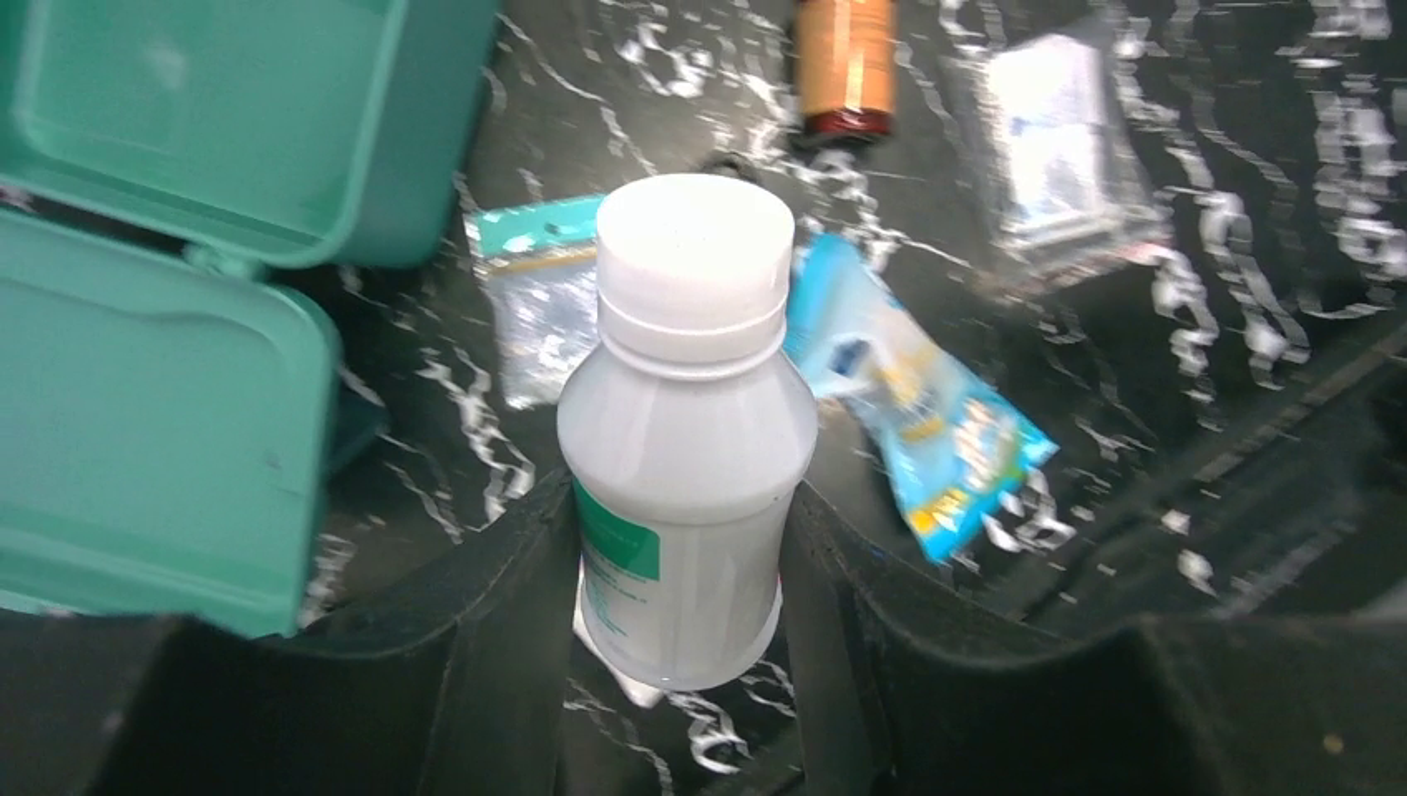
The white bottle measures 1.6 inches across.
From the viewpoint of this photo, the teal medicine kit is 11.3 inches away.
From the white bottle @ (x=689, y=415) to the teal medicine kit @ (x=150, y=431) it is 11.3 inches.
